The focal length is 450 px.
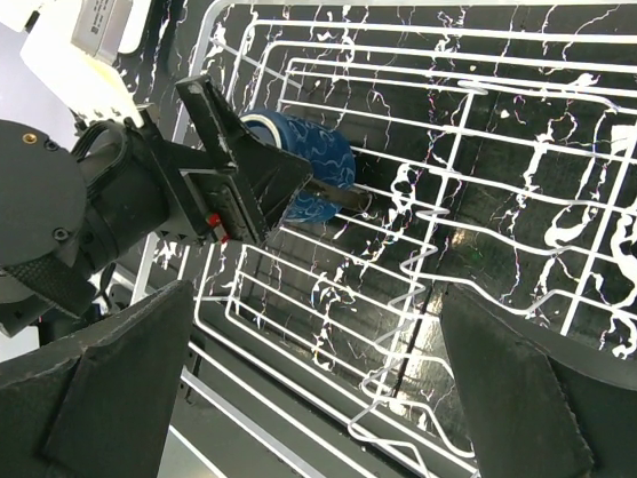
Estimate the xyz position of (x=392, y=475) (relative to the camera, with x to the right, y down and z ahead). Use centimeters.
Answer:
(6.1, 19.5, 36.9)

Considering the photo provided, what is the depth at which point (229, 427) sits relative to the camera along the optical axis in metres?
0.479

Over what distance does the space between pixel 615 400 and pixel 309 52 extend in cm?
45.1

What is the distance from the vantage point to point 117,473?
0.310 feet

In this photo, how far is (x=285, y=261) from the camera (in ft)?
1.481

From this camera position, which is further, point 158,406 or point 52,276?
point 52,276

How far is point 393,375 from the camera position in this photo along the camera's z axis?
0.375 meters

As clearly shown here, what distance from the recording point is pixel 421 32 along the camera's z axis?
1.266 feet

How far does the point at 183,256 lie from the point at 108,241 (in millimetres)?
316

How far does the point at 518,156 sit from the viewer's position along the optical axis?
332mm

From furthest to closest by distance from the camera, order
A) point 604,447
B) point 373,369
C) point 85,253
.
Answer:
point 373,369 > point 85,253 > point 604,447

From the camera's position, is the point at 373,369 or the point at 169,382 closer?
the point at 169,382

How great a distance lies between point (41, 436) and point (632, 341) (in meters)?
0.326

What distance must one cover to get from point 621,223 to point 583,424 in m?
0.276

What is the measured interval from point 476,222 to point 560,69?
12.5 cm

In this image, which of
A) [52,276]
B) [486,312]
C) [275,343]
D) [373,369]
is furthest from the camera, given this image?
[275,343]

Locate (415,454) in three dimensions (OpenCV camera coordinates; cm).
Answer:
(7.7, 17.1, 35.5)

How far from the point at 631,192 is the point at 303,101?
0.297 meters

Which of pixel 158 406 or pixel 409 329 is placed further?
pixel 409 329

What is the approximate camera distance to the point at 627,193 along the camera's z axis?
11.47 inches

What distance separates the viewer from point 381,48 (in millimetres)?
404

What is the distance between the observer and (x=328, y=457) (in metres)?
0.403

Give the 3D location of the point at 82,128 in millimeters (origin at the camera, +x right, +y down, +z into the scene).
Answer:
(-143, -67, 269)
